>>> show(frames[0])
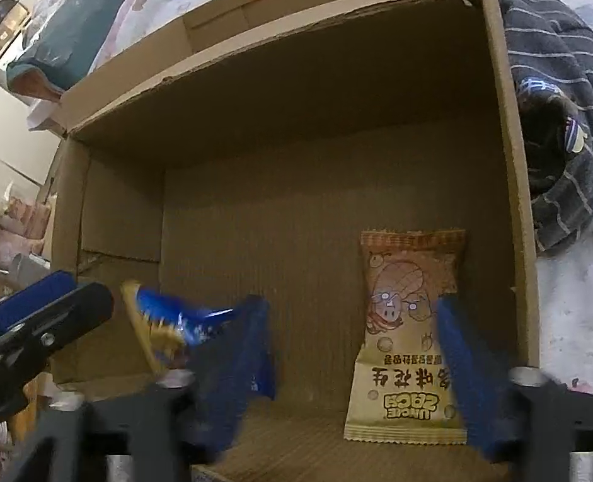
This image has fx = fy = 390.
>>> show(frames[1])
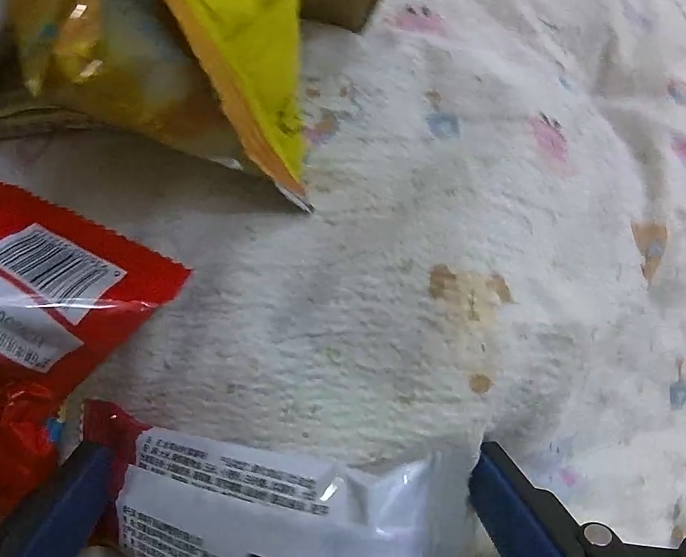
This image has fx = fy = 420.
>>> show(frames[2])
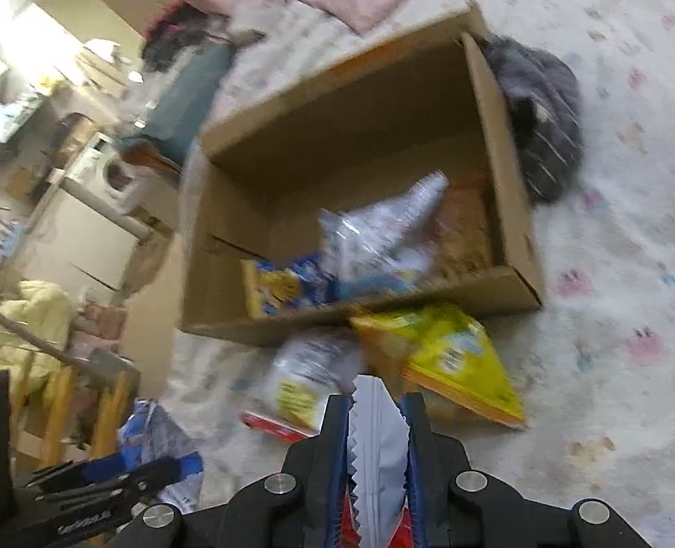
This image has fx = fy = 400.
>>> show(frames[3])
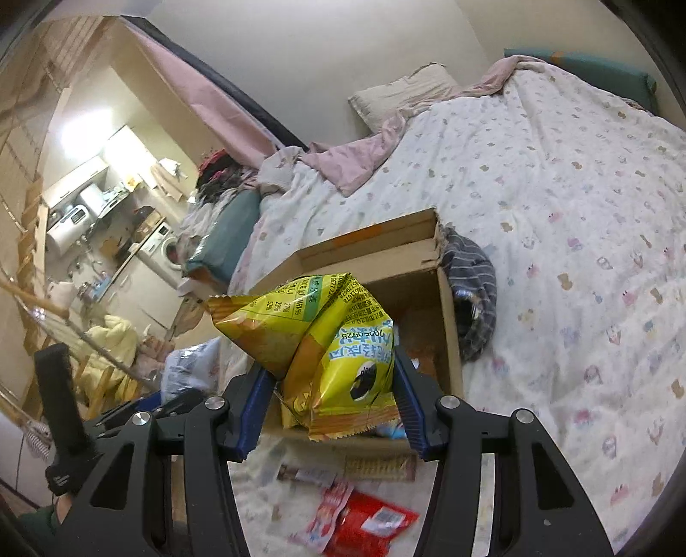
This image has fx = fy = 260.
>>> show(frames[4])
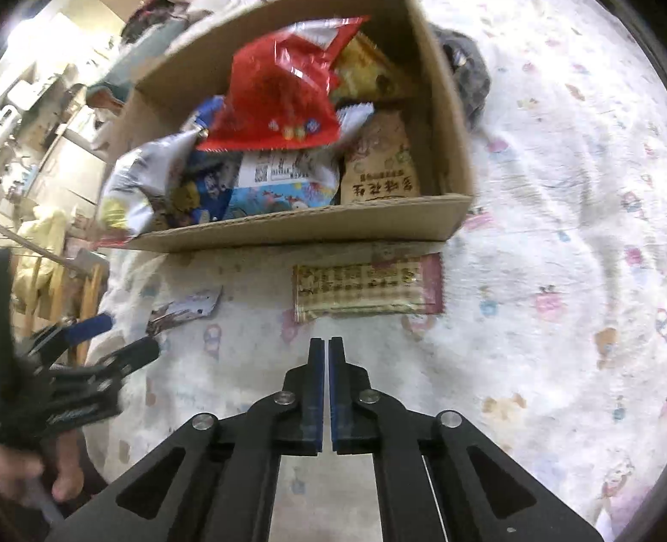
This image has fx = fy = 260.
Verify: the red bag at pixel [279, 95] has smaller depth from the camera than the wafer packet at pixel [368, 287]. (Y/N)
Y

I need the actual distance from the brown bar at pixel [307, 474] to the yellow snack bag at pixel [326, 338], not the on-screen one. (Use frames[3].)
approximately 313mm

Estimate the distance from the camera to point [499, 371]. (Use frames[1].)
approximately 102mm

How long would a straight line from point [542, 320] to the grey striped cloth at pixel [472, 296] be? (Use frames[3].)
approximately 106mm

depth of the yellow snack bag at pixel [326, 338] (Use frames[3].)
approximately 94mm

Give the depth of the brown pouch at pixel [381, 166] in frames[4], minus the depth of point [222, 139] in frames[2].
-246mm

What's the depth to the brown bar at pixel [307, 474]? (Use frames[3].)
approximately 293mm

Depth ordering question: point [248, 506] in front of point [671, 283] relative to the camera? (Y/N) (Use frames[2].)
Y

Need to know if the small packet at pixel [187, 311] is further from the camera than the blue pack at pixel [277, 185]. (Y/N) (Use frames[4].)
Y

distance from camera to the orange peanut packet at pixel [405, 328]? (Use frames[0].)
approximately 183mm

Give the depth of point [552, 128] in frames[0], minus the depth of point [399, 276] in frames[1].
36mm

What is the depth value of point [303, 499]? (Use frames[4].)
approximately 120mm

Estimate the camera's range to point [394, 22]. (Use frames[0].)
approximately 127mm

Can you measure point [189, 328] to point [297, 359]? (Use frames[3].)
approximately 2456mm

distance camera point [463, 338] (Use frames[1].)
approximately 105mm

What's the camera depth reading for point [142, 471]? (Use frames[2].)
approximately 214mm

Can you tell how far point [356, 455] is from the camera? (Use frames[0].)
approximately 155mm

